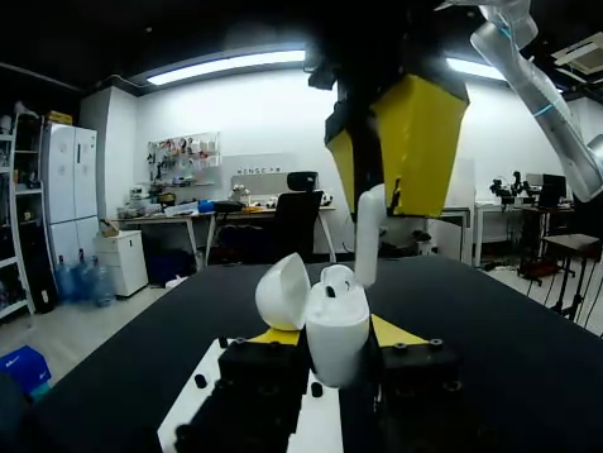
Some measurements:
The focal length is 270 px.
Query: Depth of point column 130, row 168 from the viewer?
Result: Approximately 321.9 centimetres.
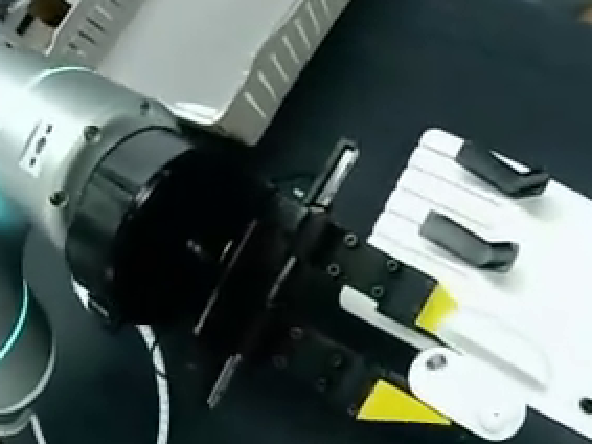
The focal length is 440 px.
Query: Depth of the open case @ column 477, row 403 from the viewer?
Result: Approximately 14.3 centimetres.
